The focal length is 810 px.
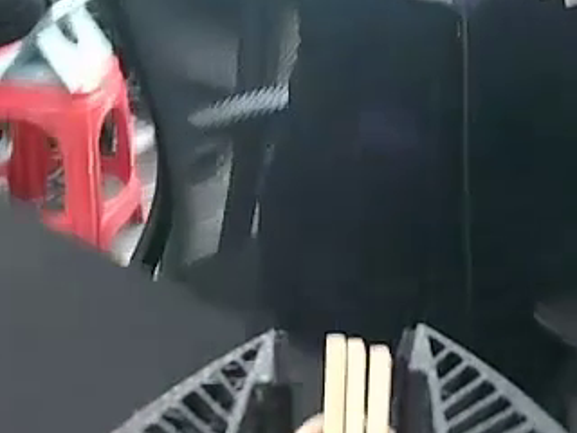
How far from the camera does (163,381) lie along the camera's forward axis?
0.448m

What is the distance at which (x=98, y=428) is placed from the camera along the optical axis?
1.369ft

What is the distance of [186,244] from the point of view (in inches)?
29.21

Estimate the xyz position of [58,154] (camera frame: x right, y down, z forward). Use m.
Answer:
(-0.329, -0.090, 1.225)

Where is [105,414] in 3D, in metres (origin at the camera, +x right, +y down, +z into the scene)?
(-0.092, 0.100, 0.426)

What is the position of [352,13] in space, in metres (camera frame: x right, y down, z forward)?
(0.044, -0.140, 0.559)

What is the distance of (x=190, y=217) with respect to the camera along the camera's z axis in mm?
732

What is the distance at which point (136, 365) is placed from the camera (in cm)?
45.7

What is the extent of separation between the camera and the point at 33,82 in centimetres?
111.9

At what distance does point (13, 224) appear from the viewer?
56.4cm

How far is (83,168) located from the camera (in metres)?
1.117

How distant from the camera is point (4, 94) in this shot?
111.5 cm
